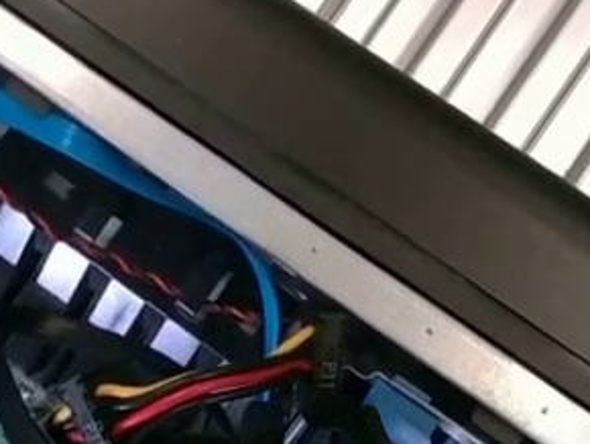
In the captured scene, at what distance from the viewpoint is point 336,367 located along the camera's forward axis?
166 millimetres

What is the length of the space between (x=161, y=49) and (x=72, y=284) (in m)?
0.101

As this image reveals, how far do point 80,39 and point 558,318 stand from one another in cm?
11.5

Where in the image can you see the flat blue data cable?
[17, 117]

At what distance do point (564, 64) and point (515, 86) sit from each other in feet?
0.076

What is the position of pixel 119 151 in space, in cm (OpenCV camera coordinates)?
(-4.0, -1.6, 17.9)

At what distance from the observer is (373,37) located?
0.351 metres

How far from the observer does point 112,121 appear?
0.169 meters

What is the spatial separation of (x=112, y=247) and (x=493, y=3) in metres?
0.209

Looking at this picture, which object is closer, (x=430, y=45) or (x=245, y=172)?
(x=245, y=172)

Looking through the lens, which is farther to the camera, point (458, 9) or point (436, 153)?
point (458, 9)

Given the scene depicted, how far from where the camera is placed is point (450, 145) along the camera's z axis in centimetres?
16.7

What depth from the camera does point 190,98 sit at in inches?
6.62

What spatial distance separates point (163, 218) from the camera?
0.235 meters

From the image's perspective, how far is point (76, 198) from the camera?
238mm

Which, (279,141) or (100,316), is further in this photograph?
(100,316)

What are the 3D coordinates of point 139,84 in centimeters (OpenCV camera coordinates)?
(-3.3, -2.9, 16.9)

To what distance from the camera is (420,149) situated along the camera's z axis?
16.6 centimetres
